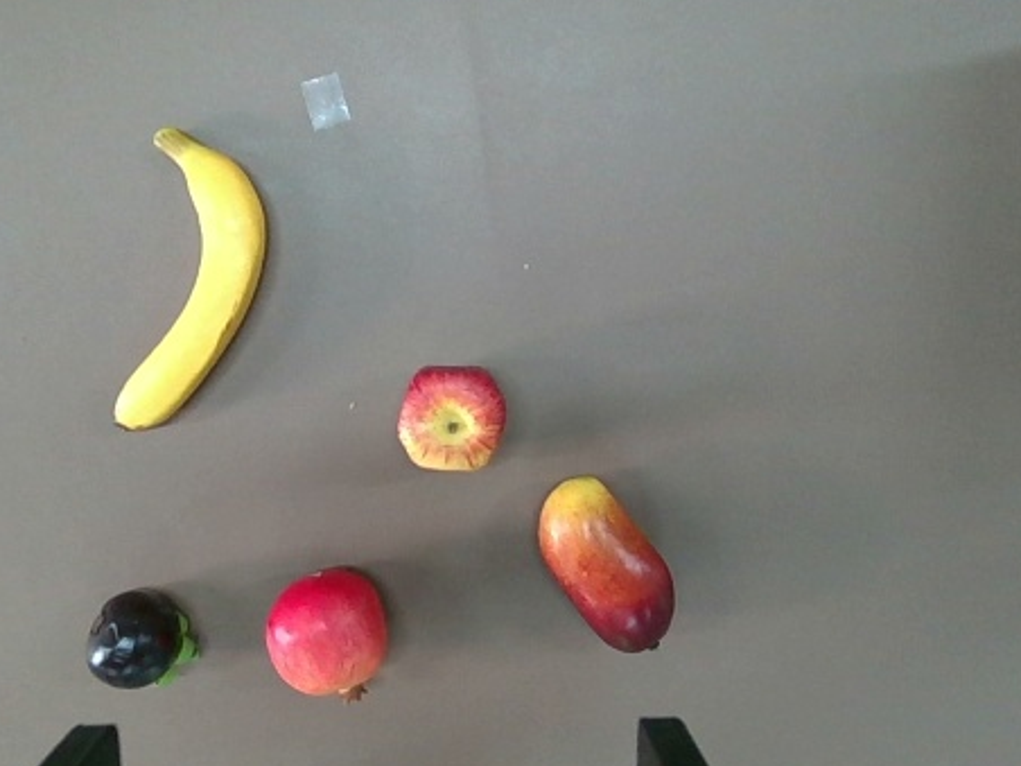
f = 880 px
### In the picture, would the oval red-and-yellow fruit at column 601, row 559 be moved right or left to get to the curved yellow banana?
Left

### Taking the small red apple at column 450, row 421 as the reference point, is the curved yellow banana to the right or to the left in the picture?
Left

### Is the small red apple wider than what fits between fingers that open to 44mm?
Yep

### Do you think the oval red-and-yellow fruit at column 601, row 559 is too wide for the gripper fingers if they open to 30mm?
Yep

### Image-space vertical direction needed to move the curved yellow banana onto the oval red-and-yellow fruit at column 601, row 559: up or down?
Down

